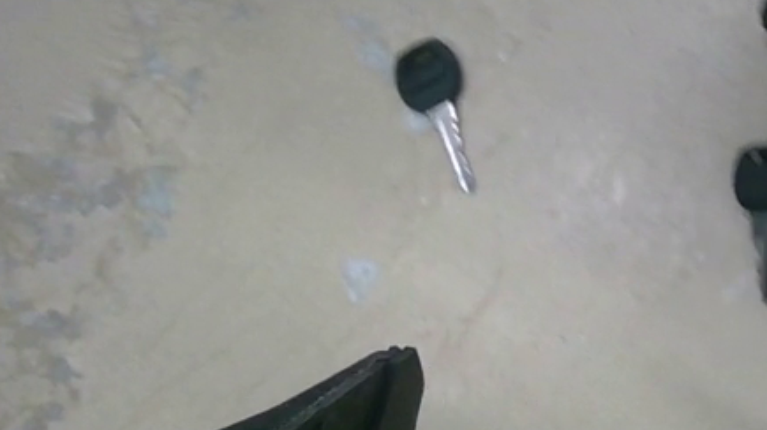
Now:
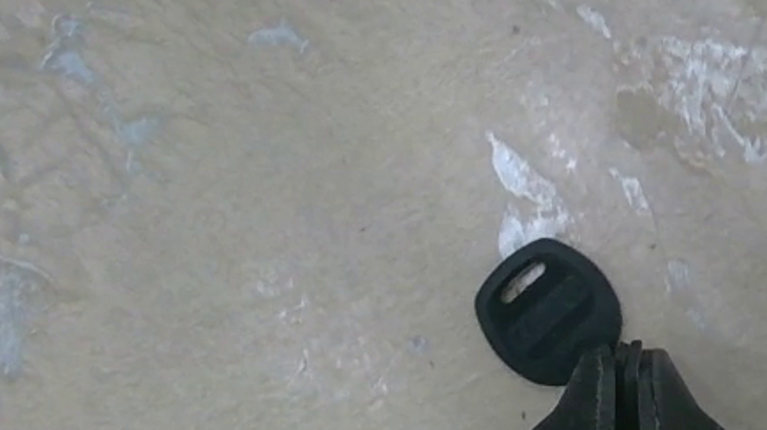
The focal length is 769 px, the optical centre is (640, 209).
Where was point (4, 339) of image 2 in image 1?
[158, 200]
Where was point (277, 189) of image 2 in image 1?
[254, 79]
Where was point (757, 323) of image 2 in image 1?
[481, 40]
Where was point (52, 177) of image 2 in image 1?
[157, 119]
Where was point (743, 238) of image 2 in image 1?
[463, 5]
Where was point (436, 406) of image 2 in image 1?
[351, 144]
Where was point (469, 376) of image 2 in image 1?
[361, 124]
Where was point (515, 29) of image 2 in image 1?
out of view
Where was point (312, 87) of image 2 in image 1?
[256, 26]
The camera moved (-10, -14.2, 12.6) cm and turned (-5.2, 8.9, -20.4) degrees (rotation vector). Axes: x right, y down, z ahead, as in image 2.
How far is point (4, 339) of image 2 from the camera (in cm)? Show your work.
Match in image 1: (158, 200)
Lens distortion: too large to triangulate
Depth ≈ 16.6 cm
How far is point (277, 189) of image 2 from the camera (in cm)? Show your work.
Match in image 1: (254, 79)
Lens distortion: small
Corrected for the turn = (254, 79) rotated by (5.2, -8.9, 20.4) degrees = (173, -175)
Shift in y = -175 - 189 = -364 px
Pixels from centre = -175 - 209 = -384 px
Depth = (focal length · move down - pixels from centre · move ahead) / shift = (769 · (-14.2) - (-384) · 12.6) / (-364) = (-10919.8 - (-4838.4)) / (-364) = -6081.4 / (-364) = 16.7 cm
